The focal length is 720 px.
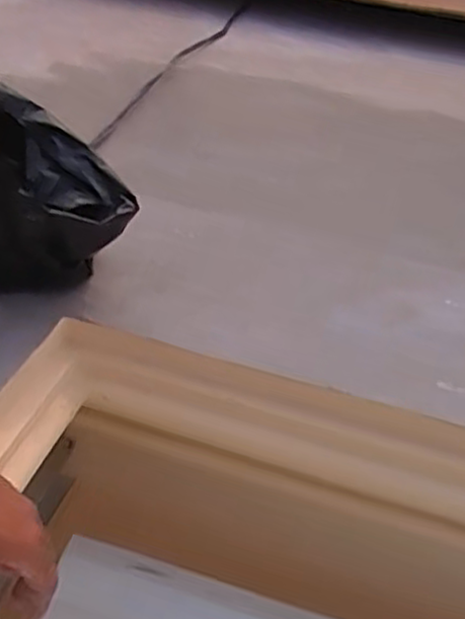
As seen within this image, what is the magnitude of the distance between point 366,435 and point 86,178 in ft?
1.037

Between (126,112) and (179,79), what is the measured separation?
0.140 m

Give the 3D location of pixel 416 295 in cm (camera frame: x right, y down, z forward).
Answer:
(17.7, -1.4, 69.8)

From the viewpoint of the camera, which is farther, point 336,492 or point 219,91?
point 219,91

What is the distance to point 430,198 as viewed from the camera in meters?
1.107

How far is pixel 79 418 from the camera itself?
2.601ft

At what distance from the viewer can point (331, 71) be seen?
1.447 m

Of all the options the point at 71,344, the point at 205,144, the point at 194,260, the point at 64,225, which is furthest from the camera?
the point at 205,144

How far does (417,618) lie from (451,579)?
0.237 feet

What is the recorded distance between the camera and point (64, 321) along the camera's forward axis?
2.037ft

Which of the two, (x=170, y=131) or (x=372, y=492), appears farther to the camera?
(x=170, y=131)

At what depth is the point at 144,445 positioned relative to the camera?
2.575 feet

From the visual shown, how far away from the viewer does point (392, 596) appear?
0.832 metres

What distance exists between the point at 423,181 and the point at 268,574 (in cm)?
63.3

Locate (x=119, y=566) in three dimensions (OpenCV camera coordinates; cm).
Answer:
(-12.0, 27.0, 77.1)

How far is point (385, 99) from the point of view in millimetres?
1374

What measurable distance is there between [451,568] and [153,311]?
1.370ft

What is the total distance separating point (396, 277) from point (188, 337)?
0.231 m

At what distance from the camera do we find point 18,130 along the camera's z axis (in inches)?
23.31

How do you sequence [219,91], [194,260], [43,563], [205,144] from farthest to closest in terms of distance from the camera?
[219,91] → [205,144] → [194,260] → [43,563]

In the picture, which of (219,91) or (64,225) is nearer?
(64,225)

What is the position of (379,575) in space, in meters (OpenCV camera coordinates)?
(0.162, 0.294, 0.824)

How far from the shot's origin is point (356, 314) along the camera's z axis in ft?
2.201
